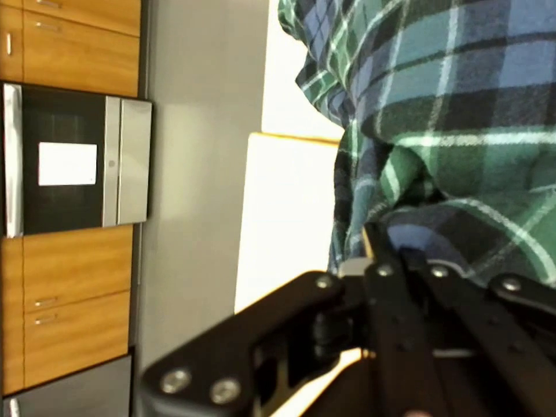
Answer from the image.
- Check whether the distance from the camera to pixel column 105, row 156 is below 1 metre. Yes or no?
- No.
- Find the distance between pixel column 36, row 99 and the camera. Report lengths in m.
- 2.30 metres.
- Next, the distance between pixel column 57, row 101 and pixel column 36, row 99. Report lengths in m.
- 0.10 metres.
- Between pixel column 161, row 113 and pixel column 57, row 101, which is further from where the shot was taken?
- Pixel column 161, row 113.
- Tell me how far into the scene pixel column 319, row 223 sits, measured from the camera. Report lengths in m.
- 0.59 metres.
